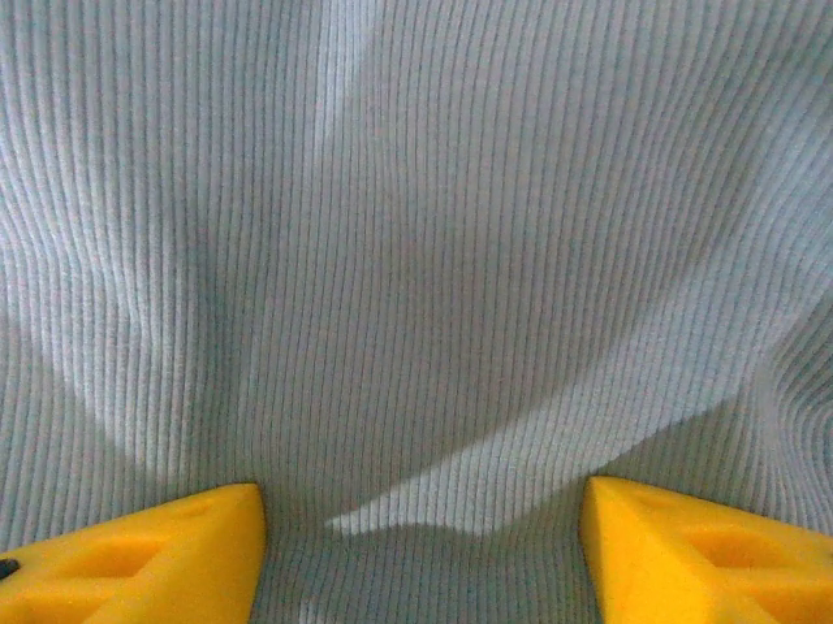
Query: what correction lines the end effector up with the striped fabric seen at (406, 265)? horizontal and vertical
Answer in centimeters.
Result: left by 0.3 cm; up by 4.3 cm
Query: Along the gripper's forward direction, how far do the fingertips have left to the striped fabric seen at (406, 265)? Answer in centimeters.
Result: 0.9 cm
